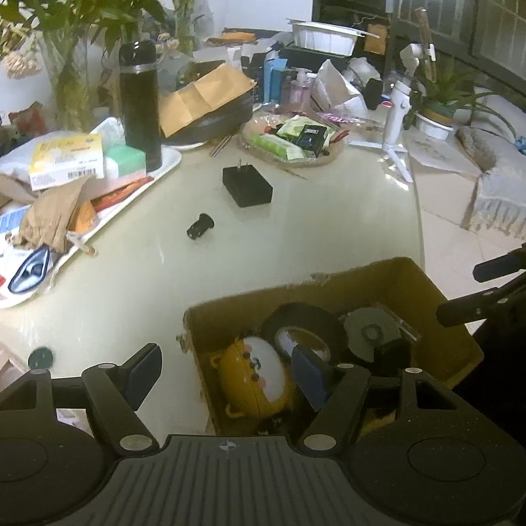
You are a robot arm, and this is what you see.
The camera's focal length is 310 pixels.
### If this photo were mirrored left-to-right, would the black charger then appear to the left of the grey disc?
No

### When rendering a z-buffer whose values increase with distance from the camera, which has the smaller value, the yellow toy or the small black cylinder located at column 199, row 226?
The yellow toy

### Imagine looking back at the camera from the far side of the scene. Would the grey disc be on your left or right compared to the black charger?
Left

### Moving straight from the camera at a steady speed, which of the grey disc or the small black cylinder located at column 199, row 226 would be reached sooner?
The grey disc

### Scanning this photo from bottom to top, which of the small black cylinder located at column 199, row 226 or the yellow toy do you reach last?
The small black cylinder

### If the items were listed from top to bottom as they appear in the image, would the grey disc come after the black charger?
Yes

